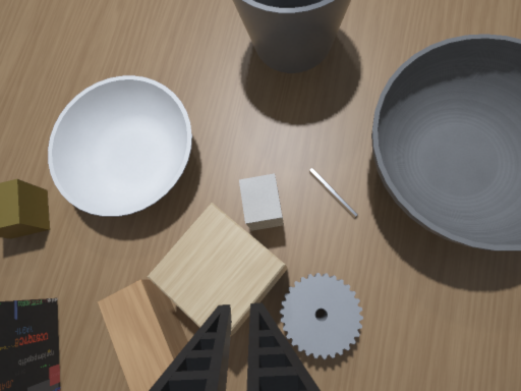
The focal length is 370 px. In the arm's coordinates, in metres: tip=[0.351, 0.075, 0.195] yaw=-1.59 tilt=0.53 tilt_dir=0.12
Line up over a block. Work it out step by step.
Block: at (261, 202)
Where the gripper would land: (265, 299)
Offset right in the image ≈ 0.003 m
Offset up in the image ≈ 0.062 m
Image right, in the arm's axes = (cos(yaw), sin(yaw)) = (cos(-1.59), sin(-1.59)) = (-0.019, -1.000)
Image up, in the arm's axes = (-sin(yaw), cos(yaw)) = (1.000, -0.019)
Move = offset right · image right + offset up · image up = 0.003 · (-0.019, -1.000) + 0.062 · (1.000, -0.019) = (0.062, -0.004) m
New position = tip + move = (0.351, 0.075) + (0.062, -0.004) = (0.413, 0.071) m
Length of the move = √(0.062² + (-0.004)²) = 0.062 m
Lined up to begin with (within 0.02 m)? 0.062 ≥ 0.02, so no
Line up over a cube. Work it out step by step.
Cube: at (217, 269)
Where the gripper would land: (265, 299)
Offset right in the image ≈ -0.021 m
Offset up in the image ≈ 0.020 m
Image right, in the arm's axes = (cos(yaw), sin(yaw)) = (cos(-1.59), sin(-1.59)) = (-0.019, -1.000)
Image up, in the arm's axes = (-sin(yaw), cos(yaw)) = (1.000, -0.019)
Move = offset right · image right + offset up · image up = -0.021 · (-0.019, -1.000) + 0.020 · (1.000, -0.019) = (0.020, 0.021) m
New position = tip + move = (0.351, 0.075) + (0.020, 0.021) = (0.371, 0.096) m
Length of the move = √(0.020² + 0.021²) = 0.029 m
Lined up to begin with (within 0.02 m)? 0.029 ≥ 0.02, so no
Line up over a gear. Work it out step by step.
Gear: at (332, 326)
Where the gripper would land: (265, 299)
Offset right in the image ≈ 0.042 m
Offset up in the image ≈ -0.016 m
Image right, in the arm's axes = (cos(yaw), sin(yaw)) = (cos(-1.59), sin(-1.59)) = (-0.019, -1.000)
Image up, in the arm's axes = (-sin(yaw), cos(yaw)) = (1.000, -0.019)
Move = offset right · image right + offset up · image up = 0.042 · (-0.019, -1.000) + (-0.016) · (1.000, -0.019) = (-0.017, -0.042) m
New position = tip + move = (0.351, 0.075) + (-0.017, -0.042) = (0.334, 0.033) m
Length of the move = √((-0.017)² + (-0.042)²) = 0.045 m
Lined up to begin with (within 0.02 m)? 0.045 ≥ 0.02, so no
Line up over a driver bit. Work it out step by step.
Driver bit: at (333, 192)
Where the gripper would land: (265, 299)
Offset right in the image ≈ 0.053 m
Offset up in the image ≈ 0.072 m
Image right, in the arm's axes = (cos(yaw), sin(yaw)) = (cos(-1.59), sin(-1.59)) = (-0.019, -1.000)
Image up, in the arm's axes = (-sin(yaw), cos(yaw)) = (1.000, -0.019)
Move = offset right · image right + offset up · image up = 0.053 · (-0.019, -1.000) + 0.072 · (1.000, -0.019) = (0.071, -0.054) m
New position = tip + move = (0.351, 0.075) + (0.071, -0.054) = (0.422, 0.021) m
Length of the move = √(0.071² + (-0.054)²) = 0.089 m
Lined up to begin with (within 0.02 m)? 0.089 ≥ 0.02, so no
